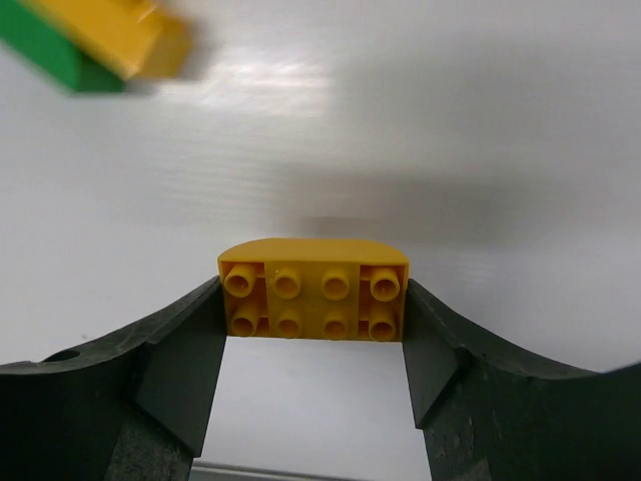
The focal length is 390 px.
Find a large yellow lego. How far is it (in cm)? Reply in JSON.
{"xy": [337, 290], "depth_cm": 12.6}
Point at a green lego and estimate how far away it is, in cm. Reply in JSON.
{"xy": [27, 32], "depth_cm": 12.7}
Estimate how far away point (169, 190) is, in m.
0.175
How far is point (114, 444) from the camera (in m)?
0.070
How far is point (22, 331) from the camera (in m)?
0.207
